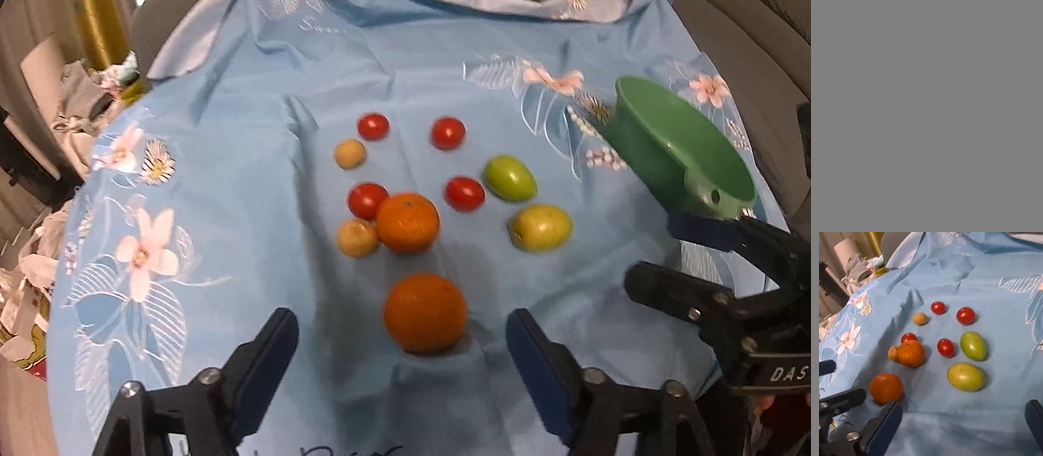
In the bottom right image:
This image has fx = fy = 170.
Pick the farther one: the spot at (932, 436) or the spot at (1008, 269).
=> the spot at (1008, 269)
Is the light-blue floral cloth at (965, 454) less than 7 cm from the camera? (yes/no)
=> no
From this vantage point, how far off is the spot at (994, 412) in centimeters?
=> 15.1 cm
